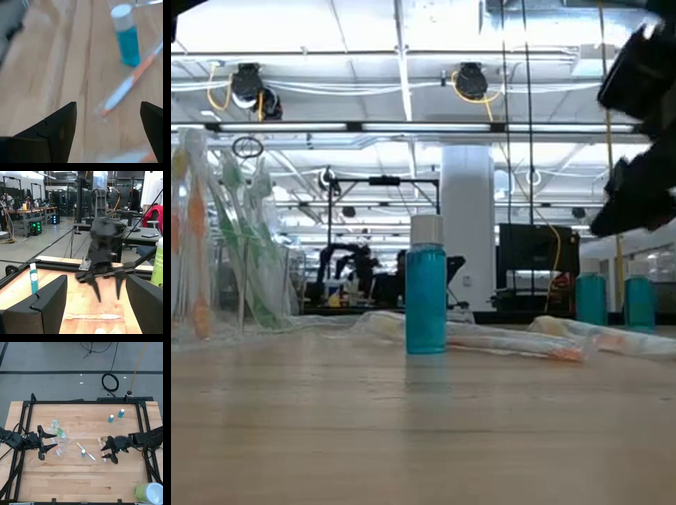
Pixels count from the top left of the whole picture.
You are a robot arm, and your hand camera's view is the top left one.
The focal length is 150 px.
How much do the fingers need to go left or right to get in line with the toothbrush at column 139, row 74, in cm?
right 5.2 cm
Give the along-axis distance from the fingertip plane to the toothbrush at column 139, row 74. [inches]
around 4.0 in
